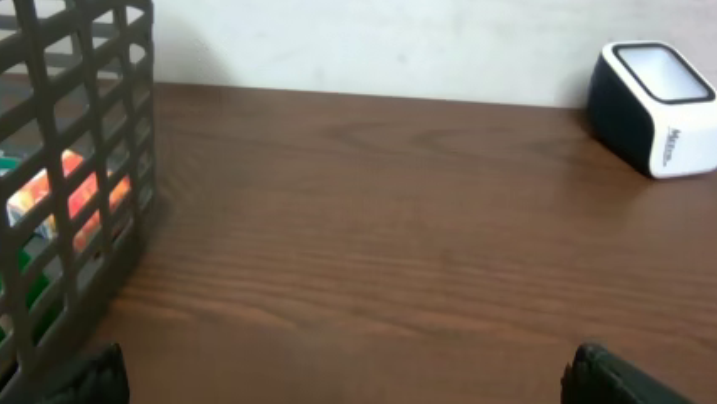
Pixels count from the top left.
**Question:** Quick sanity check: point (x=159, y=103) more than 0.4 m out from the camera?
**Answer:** yes

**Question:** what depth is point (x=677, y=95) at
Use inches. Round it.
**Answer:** 19 in

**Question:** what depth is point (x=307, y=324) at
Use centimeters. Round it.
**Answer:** 32 cm

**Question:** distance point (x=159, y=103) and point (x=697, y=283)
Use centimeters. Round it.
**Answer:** 51 cm

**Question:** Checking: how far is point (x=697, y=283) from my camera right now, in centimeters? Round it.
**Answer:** 38 cm

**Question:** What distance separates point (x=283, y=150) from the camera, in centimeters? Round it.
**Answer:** 50 cm

